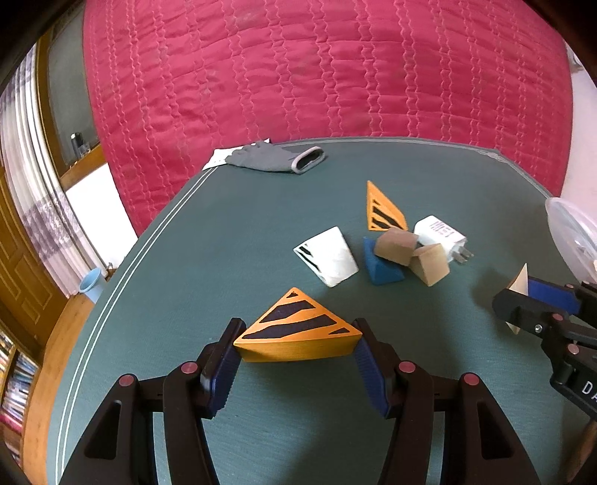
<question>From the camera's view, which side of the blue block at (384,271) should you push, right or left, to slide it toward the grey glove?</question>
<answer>Right</answer>
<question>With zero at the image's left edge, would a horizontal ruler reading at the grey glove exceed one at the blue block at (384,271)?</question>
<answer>No</answer>
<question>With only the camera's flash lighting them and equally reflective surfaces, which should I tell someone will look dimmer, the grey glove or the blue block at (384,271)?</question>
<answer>The grey glove</answer>
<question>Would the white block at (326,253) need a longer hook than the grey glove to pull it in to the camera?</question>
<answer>No</answer>
